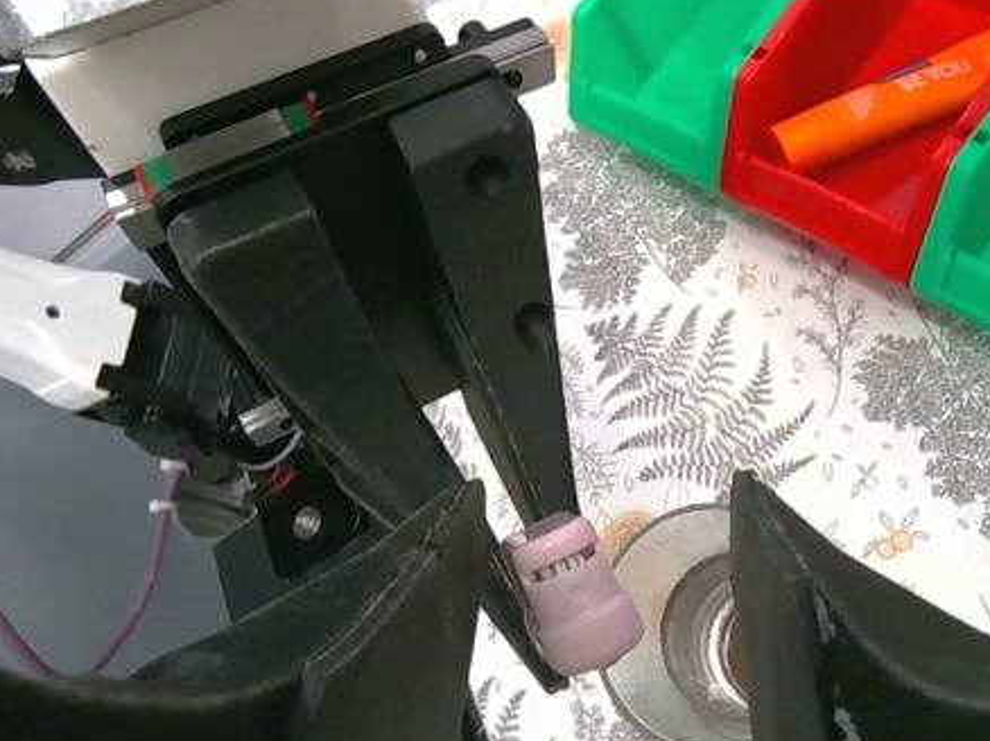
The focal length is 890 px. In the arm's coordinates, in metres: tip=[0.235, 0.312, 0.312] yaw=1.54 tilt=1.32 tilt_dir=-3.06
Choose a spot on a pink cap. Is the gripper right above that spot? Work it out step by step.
Pink cap: at (586, 622)
Where the gripper would land: (869, 678)
Gap right in the image ~ -0.021 m
Gap up in the image ~ -0.014 m, ignoring height (the point only appears above the landing spot because of the viewpoint)
Image right, in the arm's axes = (cos(yaw), sin(yaw)) = (cos(1.54), sin(1.54)) = (0.031, 1.000)
Image up, in the arm's axes = (-sin(yaw), cos(yaw)) = (-1.000, 0.031)
Move = gap right * image right + gap up * image up = -0.021 * (0.031, 1.000) + (-0.014) * (-1.000, 0.031) = (0.013, -0.021) m
New position = tip + move = (0.235, 0.312) + (0.013, -0.021) = (0.248, 0.291) m
Length of the move = sqrt(0.013**2 + (-0.021)**2) = 0.025 m
Lined up (within 0.02 m)? 0.025 >= 0.02, so no
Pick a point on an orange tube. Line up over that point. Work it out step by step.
Orange tube: at (934, 89)
Where the gripper would land: (869, 678)
Gap right in the image ~ 0.069 m
Gap up in the image ~ 0.282 m
Image right, in the arm's axes = (cos(yaw), sin(yaw)) = (cos(1.54), sin(1.54)) = (0.031, 1.000)
Image up, in the arm's axes = (-sin(yaw), cos(yaw)) = (-1.000, 0.031)
Move = gap right * image right + gap up * image up = 0.069 * (0.031, 1.000) + 0.282 * (-1.000, 0.031) = (-0.280, 0.078) m
New position = tip + move = (0.235, 0.312) + (-0.280, 0.078) = (-0.045, 0.390) m
Length of the move = sqrt((-0.280)**2 + 0.078**2) = 0.291 m
Lined up before moving (within 0.02 m)? 0.291 >= 0.02, so no
